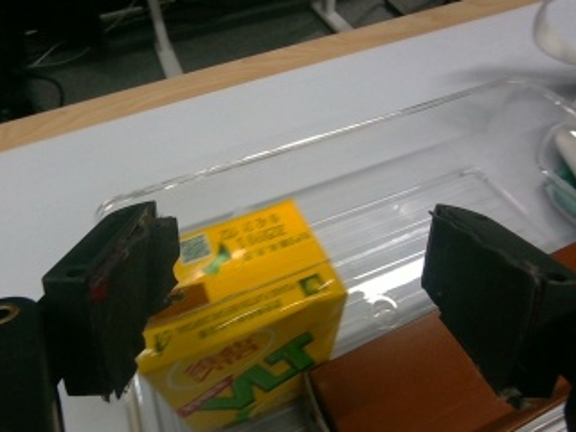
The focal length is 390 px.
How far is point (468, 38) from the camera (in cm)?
41.2
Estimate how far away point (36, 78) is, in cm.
159.2
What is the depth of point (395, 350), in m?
0.155
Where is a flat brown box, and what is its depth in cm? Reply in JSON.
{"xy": [418, 378], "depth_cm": 14.7}
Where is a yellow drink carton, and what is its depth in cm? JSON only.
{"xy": [254, 297], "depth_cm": 11.4}
